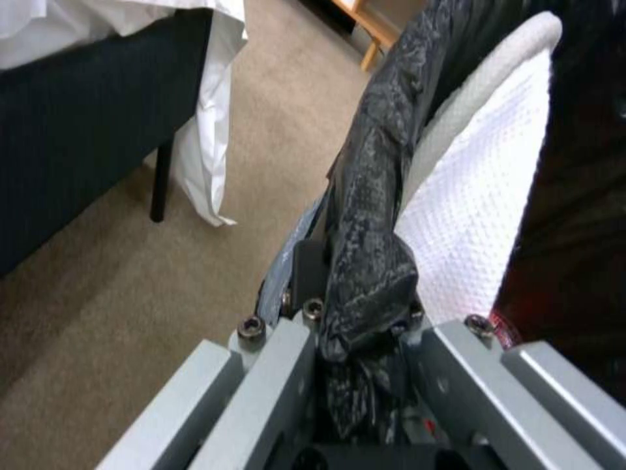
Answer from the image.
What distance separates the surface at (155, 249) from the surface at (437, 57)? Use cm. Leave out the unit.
61.0

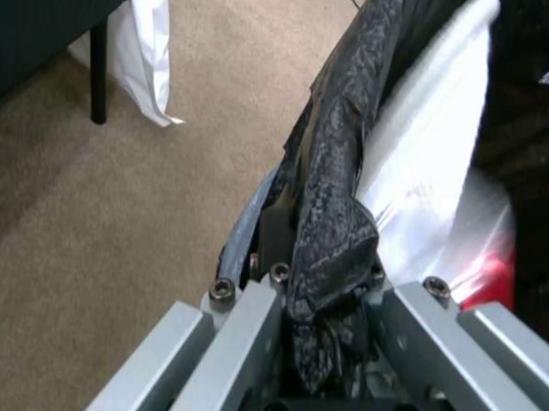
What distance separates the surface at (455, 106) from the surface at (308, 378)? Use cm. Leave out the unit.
9.7

